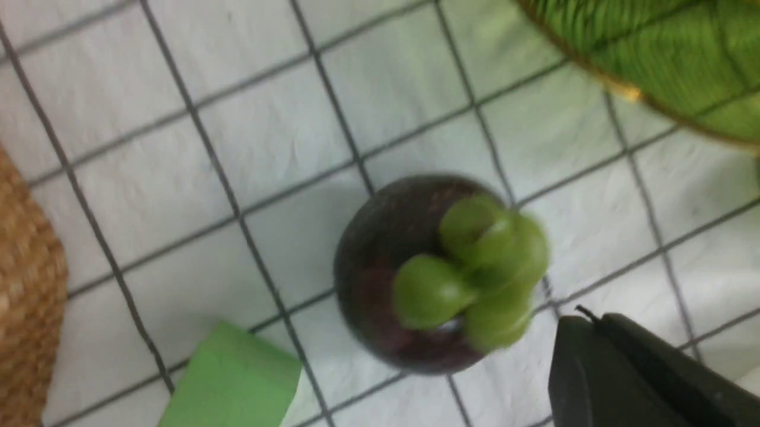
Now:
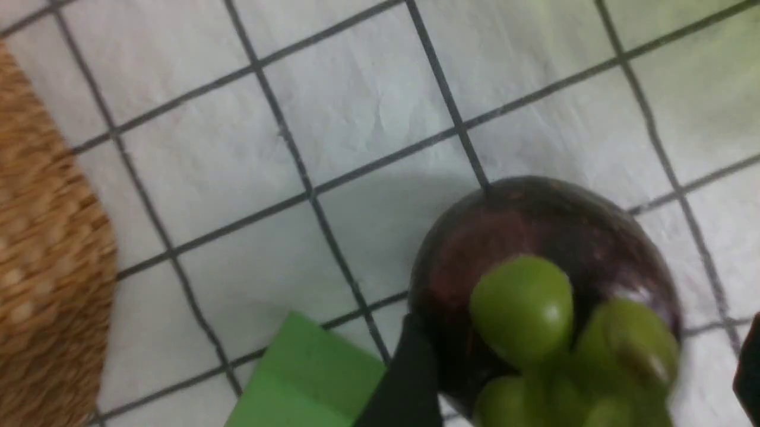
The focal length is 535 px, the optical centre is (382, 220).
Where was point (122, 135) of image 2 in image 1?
[75, 170]
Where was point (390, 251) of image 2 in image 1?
[307, 259]
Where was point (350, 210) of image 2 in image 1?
[272, 227]
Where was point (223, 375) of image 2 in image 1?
[161, 381]
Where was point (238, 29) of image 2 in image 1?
[177, 85]
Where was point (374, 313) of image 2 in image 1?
[292, 317]
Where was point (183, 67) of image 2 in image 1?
[129, 114]
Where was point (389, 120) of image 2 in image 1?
[302, 154]
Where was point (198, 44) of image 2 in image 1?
[142, 96]
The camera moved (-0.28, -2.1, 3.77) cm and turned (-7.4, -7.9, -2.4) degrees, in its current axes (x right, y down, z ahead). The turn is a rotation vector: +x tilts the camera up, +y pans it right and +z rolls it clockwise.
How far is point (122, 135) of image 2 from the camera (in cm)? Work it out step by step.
In image 1: (75, 170)
Lens distortion: small
With the camera's turn undone = (75, 170) rotated by (7.4, 7.9, 2.4) degrees = (165, 94)
Shift in x = 165 - 122 = 43 px
Pixels from centre = 165 - 382 = -217 px
Depth = (focal length · move right - pixels from centre · move ahead) / shift = (535 · (-0.28) - (-217) · 3.77) / 43 = (-149.8 - (-818.09)) / 43 = 668.29 / 43 = 15.5 cm
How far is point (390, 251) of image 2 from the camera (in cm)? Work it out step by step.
In image 1: (307, 259)
Lens distortion: small
With the camera's turn undone = (307, 259) rotated by (7.4, 7.9, 2.4) degrees = (381, 188)
Shift in y = 188 - 251 = -63 px
Pixels from centre = 188 - 220 = -32 px
Depth = (focal length · move down - pixels from centre · move ahead) / shift = (535 · (-2.1) - (-32) · 3.77) / (-63) = (-1123.5 - (-120.64)) / (-63) = -1002.86 / (-63) = 15.9 cm
